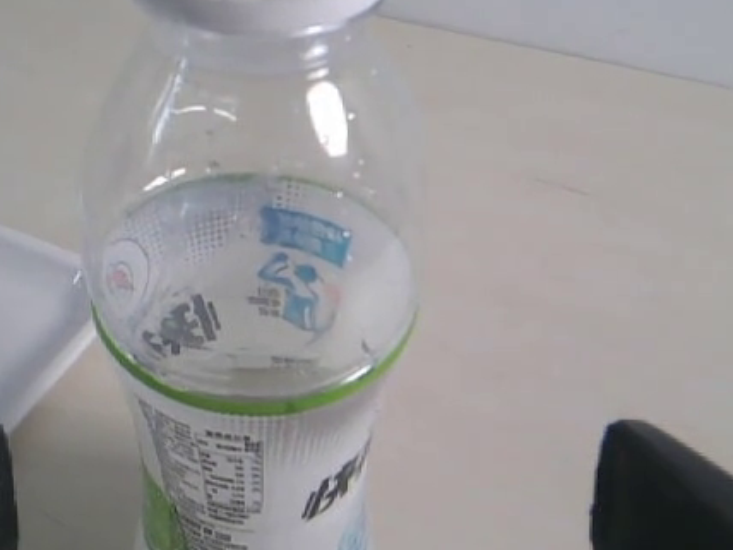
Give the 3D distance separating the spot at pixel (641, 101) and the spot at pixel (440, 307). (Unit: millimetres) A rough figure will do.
224
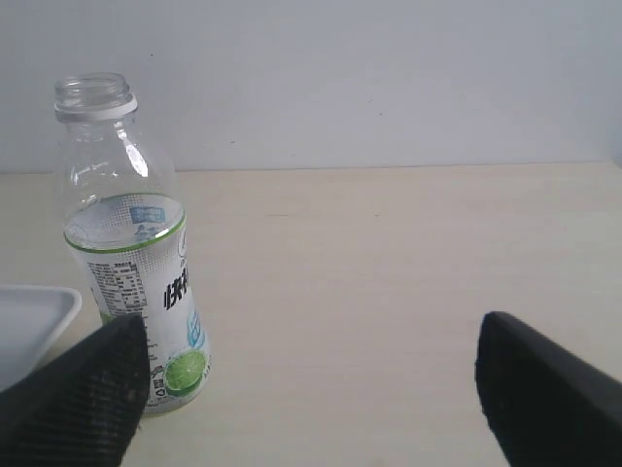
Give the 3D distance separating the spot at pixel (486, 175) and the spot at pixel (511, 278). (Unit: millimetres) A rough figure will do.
239
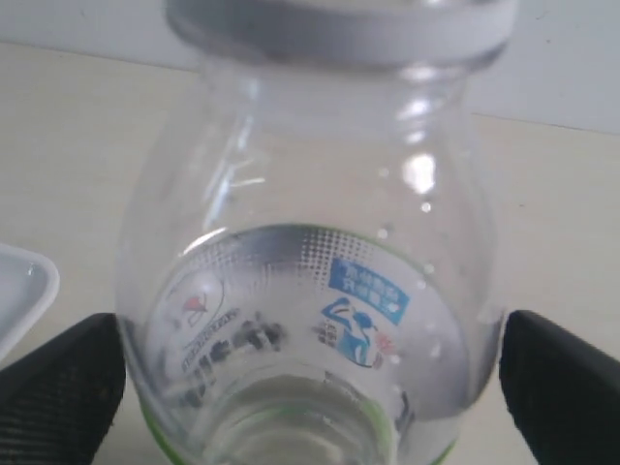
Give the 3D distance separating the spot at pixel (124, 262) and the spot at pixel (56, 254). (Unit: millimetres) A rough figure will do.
44
